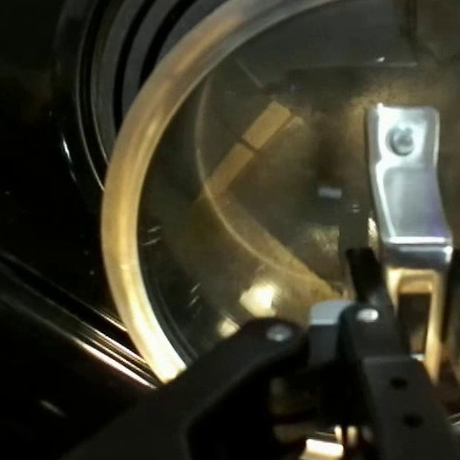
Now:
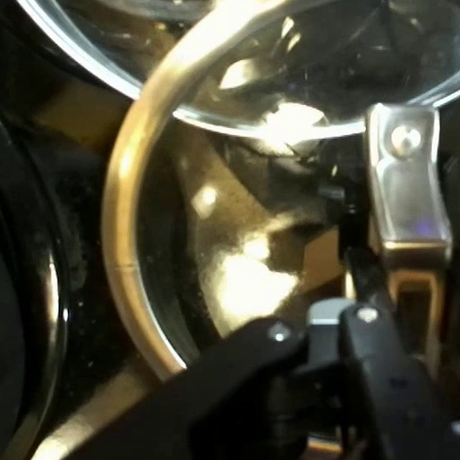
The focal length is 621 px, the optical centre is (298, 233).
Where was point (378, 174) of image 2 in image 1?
moved
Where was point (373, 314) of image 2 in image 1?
moved
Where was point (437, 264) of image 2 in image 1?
moved
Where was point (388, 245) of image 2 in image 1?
moved
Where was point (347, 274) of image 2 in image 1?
moved
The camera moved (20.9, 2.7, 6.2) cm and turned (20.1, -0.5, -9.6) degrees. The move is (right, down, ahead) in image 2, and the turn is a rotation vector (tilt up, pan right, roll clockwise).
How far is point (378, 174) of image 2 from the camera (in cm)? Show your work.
In image 1: it moved, so can't triangulate
Estimated depth ~ 16.2 cm
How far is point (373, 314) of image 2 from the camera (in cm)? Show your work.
In image 1: it moved, so can't triangulate
Estimated depth ~ 13.0 cm
